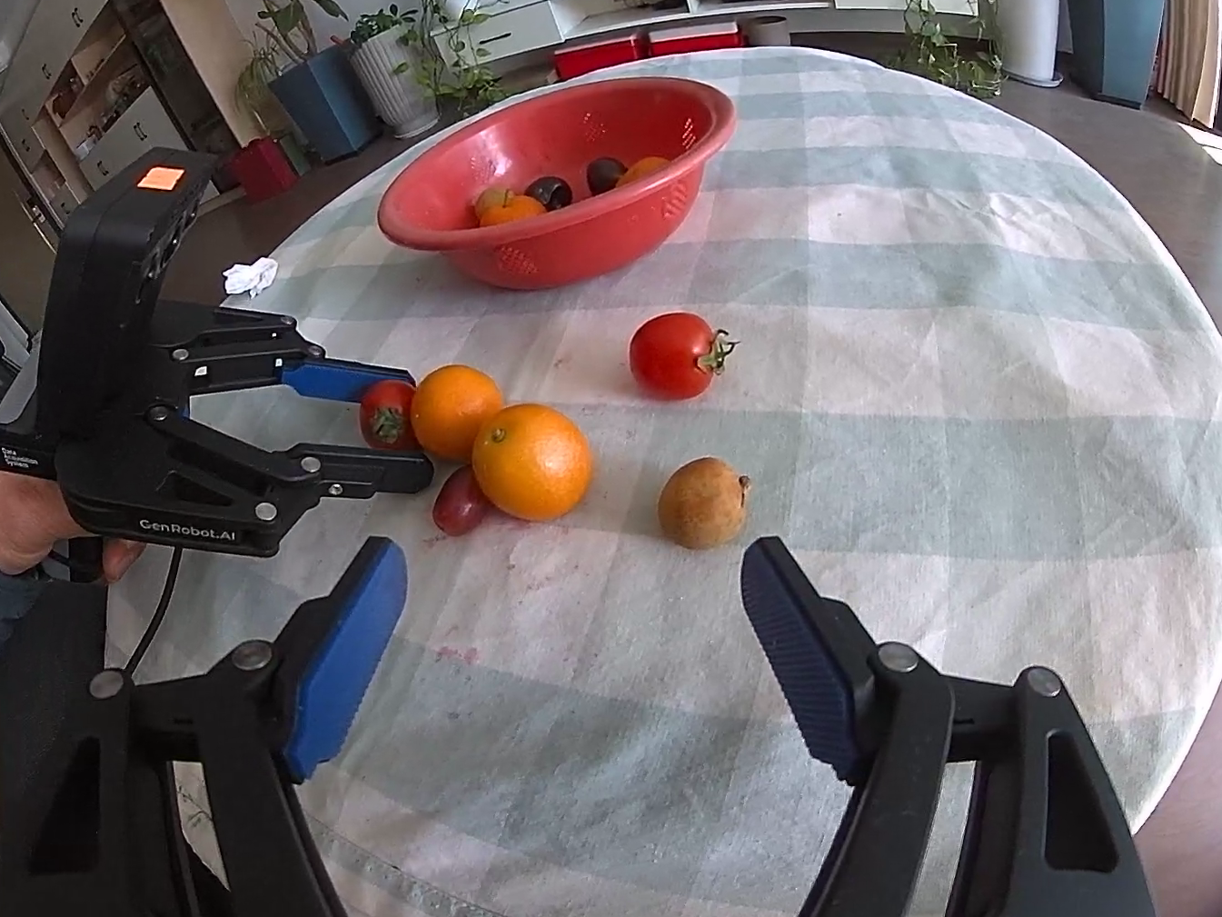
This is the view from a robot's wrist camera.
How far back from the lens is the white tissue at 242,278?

39.1 centimeters

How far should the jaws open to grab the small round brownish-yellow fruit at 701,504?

2.6 centimeters

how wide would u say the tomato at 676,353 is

3.3 centimeters

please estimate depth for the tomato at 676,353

19.1 centimeters

